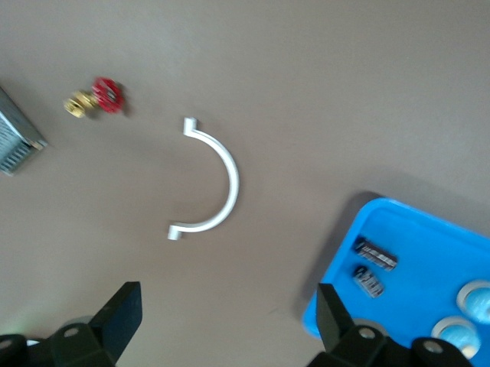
**Question:** Which way should the gripper move sideways to back away from the capacitors seen at (374,253), left or right, from the camera's view?
A: right
B: left
**Answer:** B

**Question:** From the camera's view, which way, right or left, would the gripper need to slide to meet the capacitors seen at (374,253)?
A: right
B: left
**Answer:** A

**Question:** If the image were rotated by two quarter turns, would the tray seen at (429,244) sit on the left or right?
A: left
B: right
**Answer:** A

